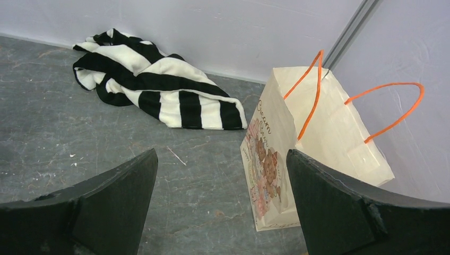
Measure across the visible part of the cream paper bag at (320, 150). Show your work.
Physical size ≈ 27.7 cm
Edge pixels: (249, 125), (394, 176)
Size in the image = √((394 - 249)² + (176 - 125)²) = 154 px
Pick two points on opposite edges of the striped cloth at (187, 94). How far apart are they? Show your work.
Physical size ≈ 45.8 cm
Edge pixels: (84, 55), (244, 116)
Size in the image = √((244 - 84)² + (116 - 55)²) = 171 px
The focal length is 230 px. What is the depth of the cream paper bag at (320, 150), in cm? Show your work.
Depth = focal length × physical size / size in the image = 230 × 27.7 / 154 = 41.4 cm
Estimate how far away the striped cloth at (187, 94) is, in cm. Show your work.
Depth = focal length × physical size / size in the image = 230 × 45.8 / 171 = 61.6 cm
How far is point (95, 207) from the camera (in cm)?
7.8
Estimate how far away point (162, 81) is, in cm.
64.0
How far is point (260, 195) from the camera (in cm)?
46.0
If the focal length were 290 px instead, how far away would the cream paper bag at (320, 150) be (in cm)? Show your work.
Depth = focal length × physical size / size in the image = 290 × 27.7 / 154 = 52.2 cm
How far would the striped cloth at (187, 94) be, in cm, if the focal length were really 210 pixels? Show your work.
Depth = focal length × physical size / size in the image = 210 × 45.8 / 171 = 56.2 cm
